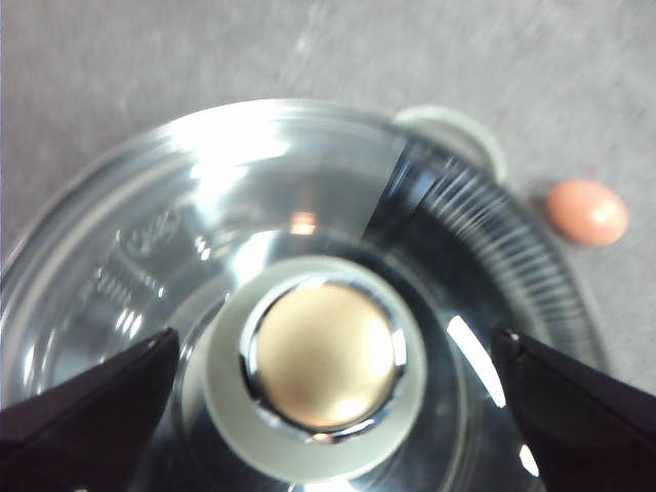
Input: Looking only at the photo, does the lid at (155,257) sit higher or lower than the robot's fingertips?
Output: higher
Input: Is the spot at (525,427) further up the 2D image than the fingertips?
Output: no
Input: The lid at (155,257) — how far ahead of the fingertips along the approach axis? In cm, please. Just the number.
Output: 9.2
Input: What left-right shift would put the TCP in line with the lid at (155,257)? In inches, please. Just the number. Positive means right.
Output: -3.4
